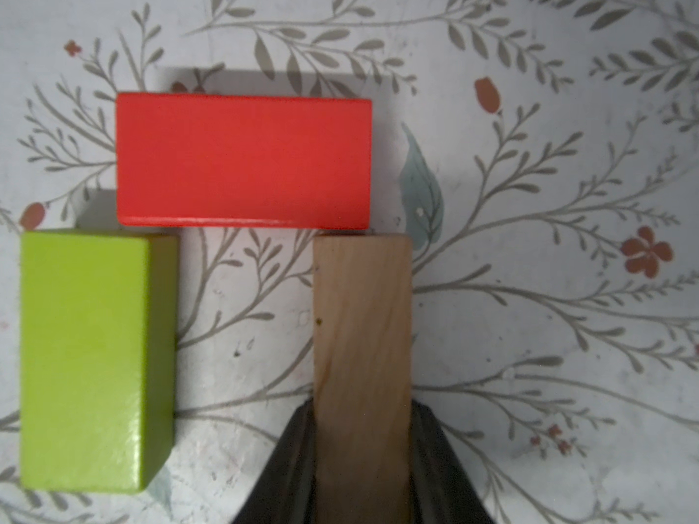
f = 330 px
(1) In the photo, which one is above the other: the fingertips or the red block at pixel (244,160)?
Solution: The red block at pixel (244,160) appears above the fingertips in the photo.
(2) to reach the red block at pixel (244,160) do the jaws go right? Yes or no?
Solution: No
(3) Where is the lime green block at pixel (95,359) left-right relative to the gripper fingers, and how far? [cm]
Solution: Looks like 6.6 cm left.
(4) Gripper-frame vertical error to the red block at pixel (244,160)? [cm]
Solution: Move 6.8 cm up.
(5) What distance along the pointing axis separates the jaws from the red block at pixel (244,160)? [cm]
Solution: 1.4 cm more.
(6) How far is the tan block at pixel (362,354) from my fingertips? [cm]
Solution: I estimate 2.7 cm.
